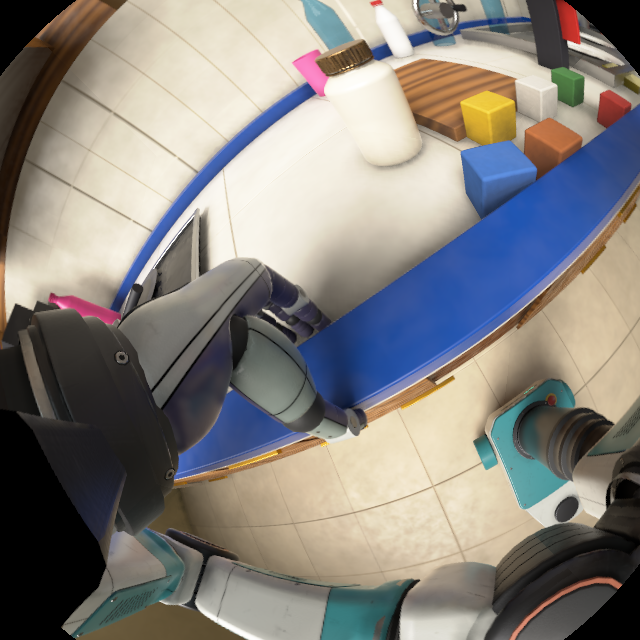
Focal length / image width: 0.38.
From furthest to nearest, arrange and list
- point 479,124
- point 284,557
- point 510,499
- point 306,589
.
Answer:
point 284,557
point 510,499
point 479,124
point 306,589

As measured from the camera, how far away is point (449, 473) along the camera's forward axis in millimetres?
766

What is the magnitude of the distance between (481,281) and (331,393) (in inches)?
4.34

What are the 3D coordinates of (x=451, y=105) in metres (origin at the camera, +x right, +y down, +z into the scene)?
(0.161, -0.263, 0.182)

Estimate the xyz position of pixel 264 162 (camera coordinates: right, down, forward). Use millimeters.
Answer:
(-107, -304, 392)

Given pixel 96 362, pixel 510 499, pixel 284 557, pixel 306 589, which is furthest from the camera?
pixel 284 557

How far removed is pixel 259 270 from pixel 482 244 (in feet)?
0.424

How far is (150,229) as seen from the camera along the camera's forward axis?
58.9 centimetres

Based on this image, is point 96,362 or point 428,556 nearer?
point 96,362

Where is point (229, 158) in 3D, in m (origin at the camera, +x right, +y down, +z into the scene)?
(-0.238, -0.425, 0.509)

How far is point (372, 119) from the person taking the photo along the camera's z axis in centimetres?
16.9

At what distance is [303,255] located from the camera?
249 mm

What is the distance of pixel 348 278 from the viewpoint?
0.210 metres

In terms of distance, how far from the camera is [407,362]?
12.5cm

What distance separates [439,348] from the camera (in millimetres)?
118

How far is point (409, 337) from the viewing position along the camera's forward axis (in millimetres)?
128

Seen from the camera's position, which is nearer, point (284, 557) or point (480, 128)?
point (480, 128)

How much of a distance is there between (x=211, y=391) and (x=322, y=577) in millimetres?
1604

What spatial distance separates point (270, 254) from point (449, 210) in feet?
0.661

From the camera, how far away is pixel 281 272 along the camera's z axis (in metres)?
0.258

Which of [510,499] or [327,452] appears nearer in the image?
[510,499]

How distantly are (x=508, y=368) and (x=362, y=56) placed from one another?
107.9cm

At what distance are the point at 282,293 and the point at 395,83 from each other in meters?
0.219
